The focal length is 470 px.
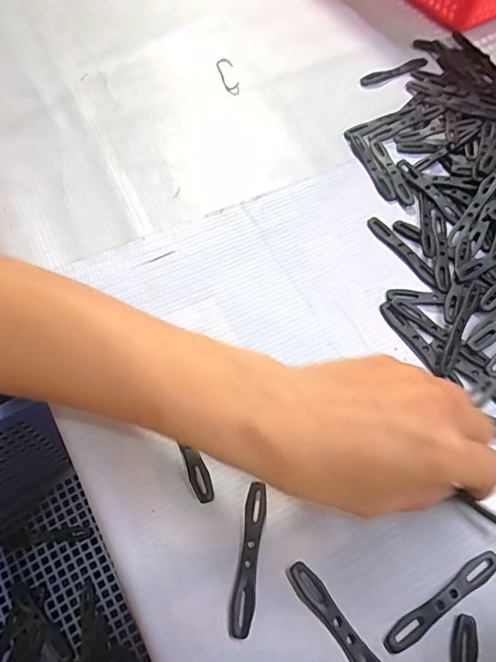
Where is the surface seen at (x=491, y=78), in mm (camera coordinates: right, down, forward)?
(208, -216, 404)

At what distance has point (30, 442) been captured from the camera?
35.7 cm

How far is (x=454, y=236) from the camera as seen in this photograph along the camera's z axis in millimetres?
327

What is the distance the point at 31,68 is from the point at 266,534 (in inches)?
16.27

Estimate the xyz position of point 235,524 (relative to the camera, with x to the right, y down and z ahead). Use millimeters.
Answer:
(-7, 98, 241)

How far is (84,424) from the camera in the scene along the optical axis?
0.861ft

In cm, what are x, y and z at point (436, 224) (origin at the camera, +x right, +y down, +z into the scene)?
(13.2, -7.5, 33.3)

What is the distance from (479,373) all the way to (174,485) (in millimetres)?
186

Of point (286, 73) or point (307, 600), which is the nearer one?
point (307, 600)

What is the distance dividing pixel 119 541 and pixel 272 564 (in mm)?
78

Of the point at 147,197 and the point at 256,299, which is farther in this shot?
the point at 147,197

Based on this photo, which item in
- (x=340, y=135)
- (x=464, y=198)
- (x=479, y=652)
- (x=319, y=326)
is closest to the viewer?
(x=479, y=652)

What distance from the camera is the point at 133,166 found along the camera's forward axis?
0.356m

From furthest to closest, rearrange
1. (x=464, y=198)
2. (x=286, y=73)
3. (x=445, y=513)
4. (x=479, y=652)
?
(x=286, y=73) → (x=464, y=198) → (x=445, y=513) → (x=479, y=652)

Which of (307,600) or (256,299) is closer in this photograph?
(307,600)

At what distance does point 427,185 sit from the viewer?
1.129ft

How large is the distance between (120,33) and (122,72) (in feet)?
0.189

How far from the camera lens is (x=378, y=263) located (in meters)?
0.321

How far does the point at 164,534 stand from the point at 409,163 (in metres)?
0.305

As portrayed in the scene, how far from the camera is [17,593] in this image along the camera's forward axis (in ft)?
1.191

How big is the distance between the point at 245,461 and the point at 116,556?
0.325ft

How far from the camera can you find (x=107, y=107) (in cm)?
38.5

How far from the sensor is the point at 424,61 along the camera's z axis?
0.415m
